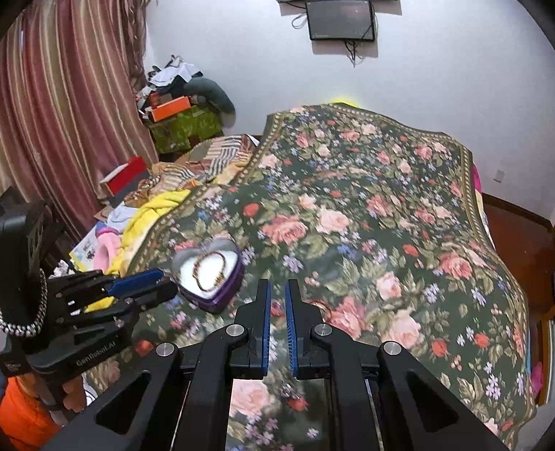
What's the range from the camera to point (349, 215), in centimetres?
35.1 centimetres.

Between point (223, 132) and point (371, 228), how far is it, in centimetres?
184.3 centimetres.

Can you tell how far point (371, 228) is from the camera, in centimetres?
33.4 centimetres.

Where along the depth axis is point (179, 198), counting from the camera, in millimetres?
551 millimetres.

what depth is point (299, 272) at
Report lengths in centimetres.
28.2 centimetres.

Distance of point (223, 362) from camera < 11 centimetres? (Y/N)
Y.

